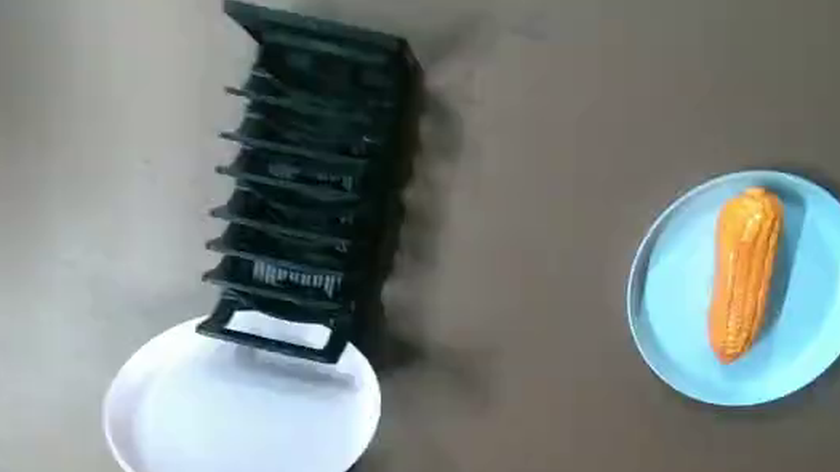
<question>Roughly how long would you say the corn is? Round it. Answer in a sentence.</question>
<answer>Measured end to end, the corn is approximately 14 cm.</answer>
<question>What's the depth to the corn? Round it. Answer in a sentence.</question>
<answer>From the viewpoint of this photo, the corn is 45 cm away.</answer>
